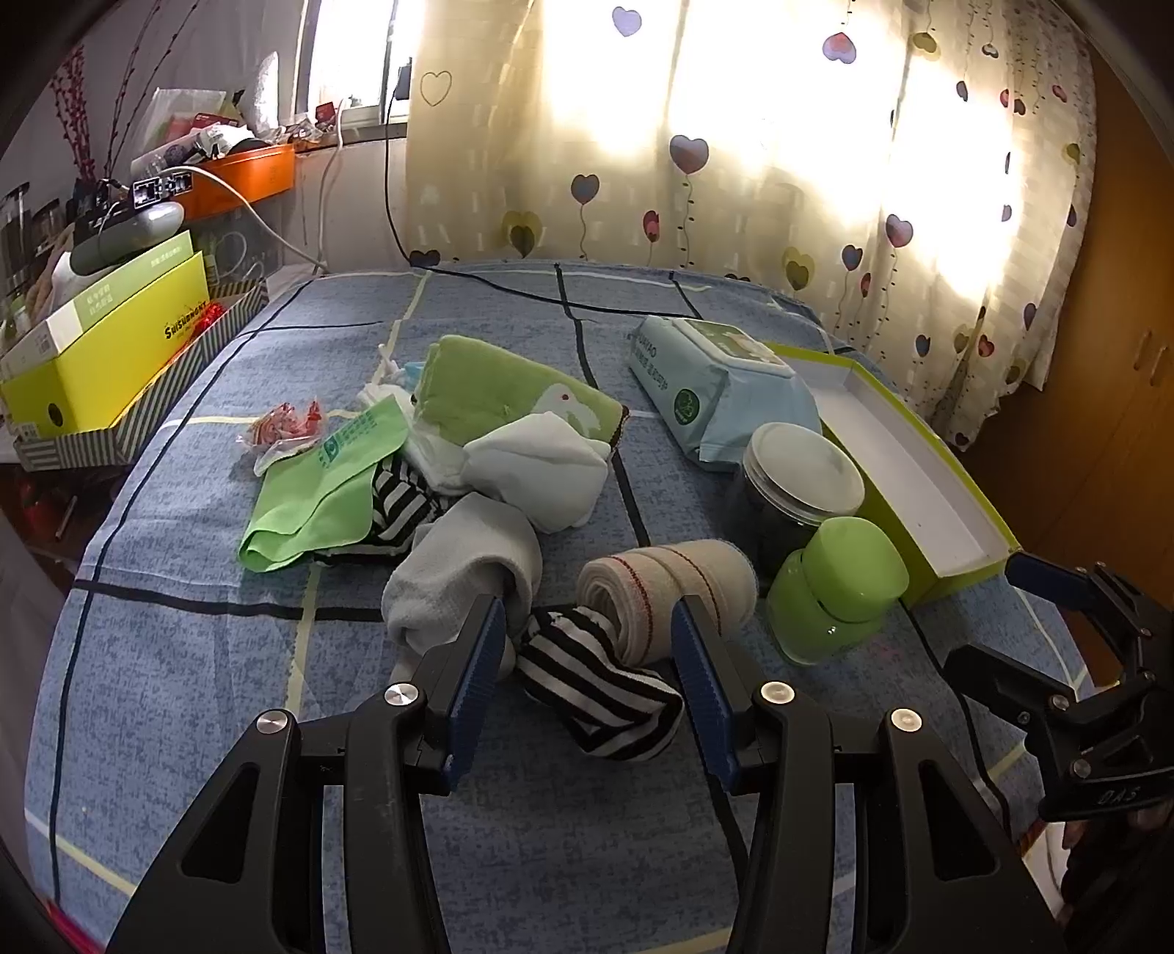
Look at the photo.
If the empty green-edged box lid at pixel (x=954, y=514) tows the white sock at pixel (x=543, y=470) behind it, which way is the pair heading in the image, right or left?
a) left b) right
b)
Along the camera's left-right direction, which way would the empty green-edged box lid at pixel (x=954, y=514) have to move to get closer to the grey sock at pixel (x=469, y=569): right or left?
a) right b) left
b)
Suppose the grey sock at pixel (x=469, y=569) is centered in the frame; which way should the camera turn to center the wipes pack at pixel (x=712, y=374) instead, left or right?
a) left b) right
b)
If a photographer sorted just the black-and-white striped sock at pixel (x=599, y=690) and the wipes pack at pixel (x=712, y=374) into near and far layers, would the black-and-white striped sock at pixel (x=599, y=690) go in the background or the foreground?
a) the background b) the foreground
b)
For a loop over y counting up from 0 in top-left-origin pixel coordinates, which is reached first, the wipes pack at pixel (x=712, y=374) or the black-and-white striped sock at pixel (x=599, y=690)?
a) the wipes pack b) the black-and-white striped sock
a)
